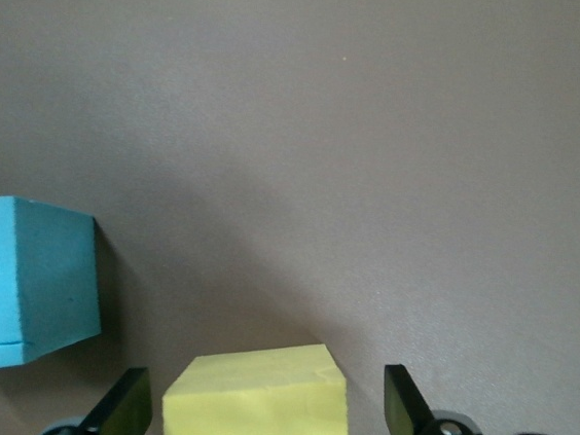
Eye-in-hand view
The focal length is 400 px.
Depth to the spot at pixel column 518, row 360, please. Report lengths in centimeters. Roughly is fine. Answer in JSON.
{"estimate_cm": 19}
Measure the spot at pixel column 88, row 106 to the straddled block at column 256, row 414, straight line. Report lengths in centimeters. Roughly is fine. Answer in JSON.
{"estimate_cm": 17}
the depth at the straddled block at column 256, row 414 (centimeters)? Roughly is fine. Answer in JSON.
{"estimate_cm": 13}
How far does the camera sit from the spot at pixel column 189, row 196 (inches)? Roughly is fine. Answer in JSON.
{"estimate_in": 8}
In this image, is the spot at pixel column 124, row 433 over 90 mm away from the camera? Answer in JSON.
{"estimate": true}
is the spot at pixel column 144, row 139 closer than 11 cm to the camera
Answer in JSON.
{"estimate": false}
